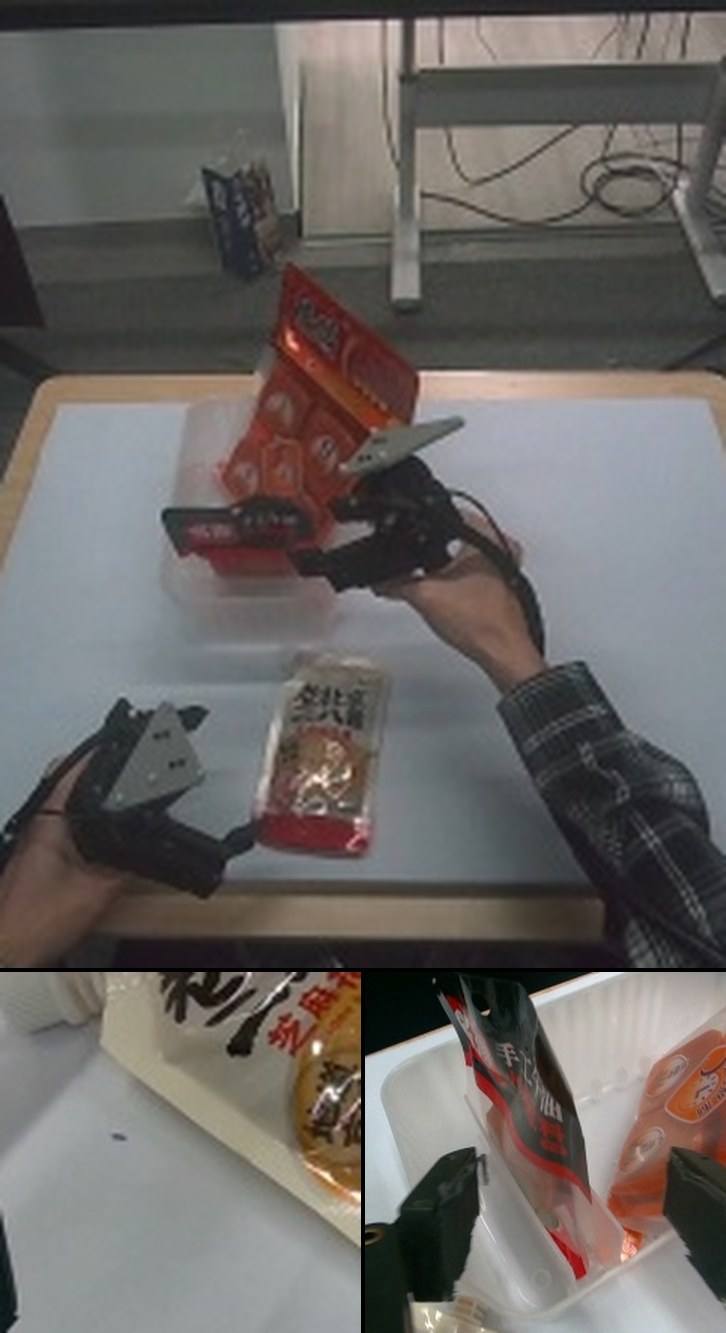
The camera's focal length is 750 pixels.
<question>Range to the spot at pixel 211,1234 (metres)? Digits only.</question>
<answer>0.158</answer>
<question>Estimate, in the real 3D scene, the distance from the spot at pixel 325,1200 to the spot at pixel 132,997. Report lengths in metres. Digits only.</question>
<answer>0.068</answer>
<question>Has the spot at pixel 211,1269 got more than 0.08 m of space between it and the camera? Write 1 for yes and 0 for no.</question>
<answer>1</answer>
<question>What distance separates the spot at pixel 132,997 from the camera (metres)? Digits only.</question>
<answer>0.179</answer>
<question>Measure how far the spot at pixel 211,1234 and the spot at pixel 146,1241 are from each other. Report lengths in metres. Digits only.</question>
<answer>0.014</answer>
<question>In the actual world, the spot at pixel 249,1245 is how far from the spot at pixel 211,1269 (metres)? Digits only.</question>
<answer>0.009</answer>
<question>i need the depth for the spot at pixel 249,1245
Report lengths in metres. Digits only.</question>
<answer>0.154</answer>
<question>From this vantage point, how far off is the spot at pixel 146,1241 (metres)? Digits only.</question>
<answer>0.161</answer>
